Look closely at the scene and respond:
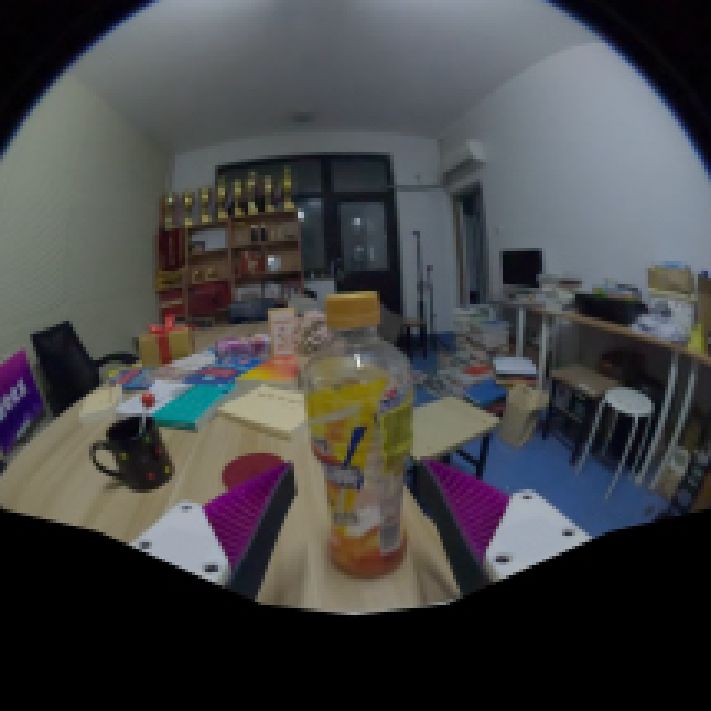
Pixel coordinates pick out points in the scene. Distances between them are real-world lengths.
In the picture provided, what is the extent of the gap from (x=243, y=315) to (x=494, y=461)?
2206 millimetres

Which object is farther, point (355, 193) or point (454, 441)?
point (355, 193)

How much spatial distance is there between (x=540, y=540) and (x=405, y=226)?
3942 millimetres

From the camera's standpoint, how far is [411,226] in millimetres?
3554

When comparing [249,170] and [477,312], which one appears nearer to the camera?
[477,312]

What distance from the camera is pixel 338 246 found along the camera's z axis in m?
3.420

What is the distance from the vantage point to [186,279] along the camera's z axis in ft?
9.523

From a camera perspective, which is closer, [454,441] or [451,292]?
[454,441]

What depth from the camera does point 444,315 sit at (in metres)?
3.954

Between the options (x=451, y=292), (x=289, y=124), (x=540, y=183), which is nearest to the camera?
(x=540, y=183)

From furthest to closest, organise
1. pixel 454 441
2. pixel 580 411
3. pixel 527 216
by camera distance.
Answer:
pixel 527 216 → pixel 580 411 → pixel 454 441

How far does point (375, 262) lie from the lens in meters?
3.566

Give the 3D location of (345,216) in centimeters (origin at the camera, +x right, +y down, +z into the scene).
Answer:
(-12.3, -174.4, 334.8)

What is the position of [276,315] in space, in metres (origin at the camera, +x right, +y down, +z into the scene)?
(-0.243, -0.121, 0.859)

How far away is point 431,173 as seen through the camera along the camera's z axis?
341.5 cm

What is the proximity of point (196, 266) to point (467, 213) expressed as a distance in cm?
355.5

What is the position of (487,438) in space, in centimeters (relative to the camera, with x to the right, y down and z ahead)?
(50.8, 31.8, 99.9)

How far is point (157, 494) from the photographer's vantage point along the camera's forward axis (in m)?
0.269

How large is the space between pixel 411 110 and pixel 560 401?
354.6cm

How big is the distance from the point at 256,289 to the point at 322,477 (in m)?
3.170

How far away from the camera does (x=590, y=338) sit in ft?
5.313

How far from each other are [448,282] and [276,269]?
232.8cm

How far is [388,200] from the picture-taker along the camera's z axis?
3.405m
